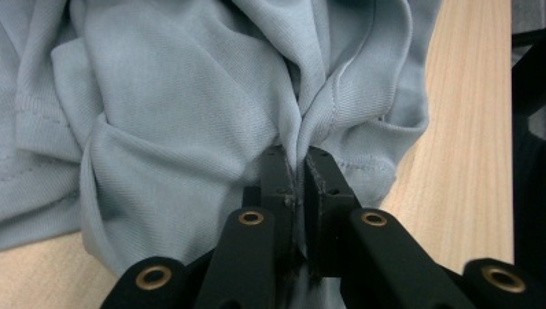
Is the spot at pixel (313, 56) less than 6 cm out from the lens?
No.
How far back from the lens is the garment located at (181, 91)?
Roughly 9.1 cm.
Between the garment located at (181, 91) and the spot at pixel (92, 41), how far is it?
Roughly 3.3 cm.
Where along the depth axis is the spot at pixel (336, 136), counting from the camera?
Roughly 10.2 cm.
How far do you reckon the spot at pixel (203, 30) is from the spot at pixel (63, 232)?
Roughly 7.7 cm.
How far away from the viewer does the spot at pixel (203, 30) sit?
Roughly 9.8 cm.
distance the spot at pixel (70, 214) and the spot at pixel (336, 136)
Roughly 8.5 cm.
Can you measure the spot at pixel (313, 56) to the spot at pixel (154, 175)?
Roughly 6.2 cm.
